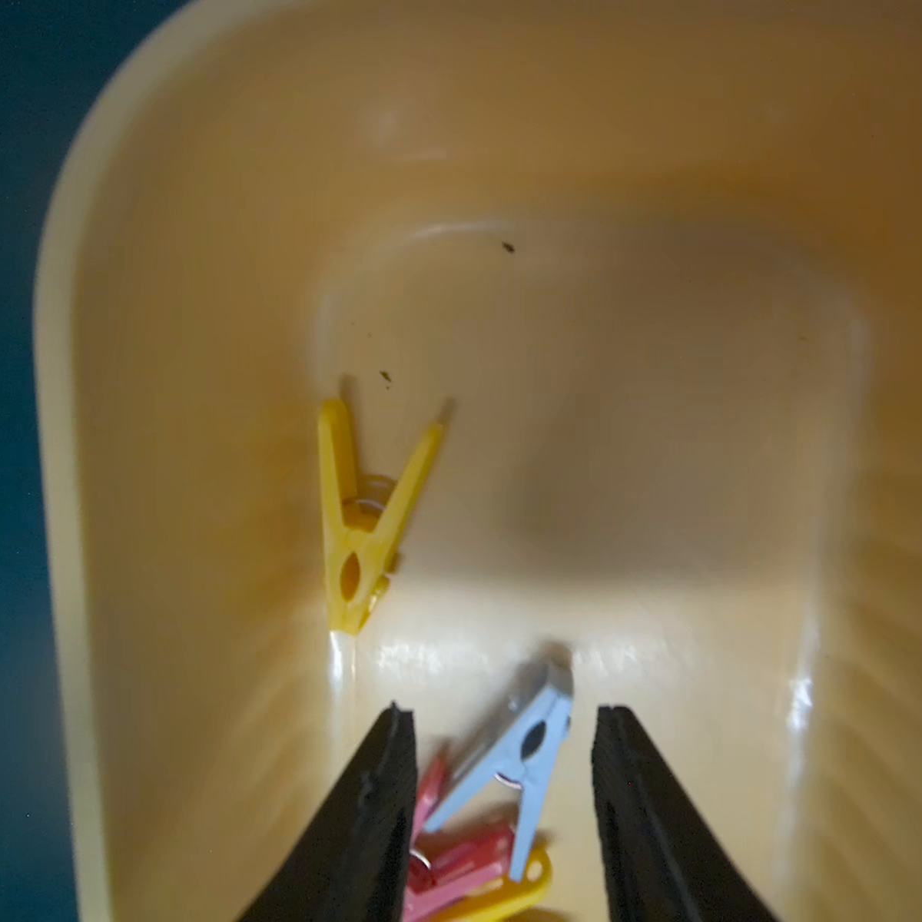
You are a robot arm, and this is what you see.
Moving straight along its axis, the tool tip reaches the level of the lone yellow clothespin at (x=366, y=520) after 5.8 cm.
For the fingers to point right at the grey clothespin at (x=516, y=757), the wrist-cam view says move down.
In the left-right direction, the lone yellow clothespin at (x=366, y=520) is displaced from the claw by 3.6 cm to the left.
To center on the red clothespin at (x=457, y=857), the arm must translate left.
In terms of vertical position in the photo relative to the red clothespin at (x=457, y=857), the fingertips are further up.
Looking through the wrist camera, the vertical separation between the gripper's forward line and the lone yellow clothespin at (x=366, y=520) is 1.0 cm up.
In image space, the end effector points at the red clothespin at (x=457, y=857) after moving down.
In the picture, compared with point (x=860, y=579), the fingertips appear lower.
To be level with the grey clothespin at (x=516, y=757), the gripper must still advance 3.3 cm.
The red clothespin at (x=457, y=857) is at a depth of 15.1 cm.
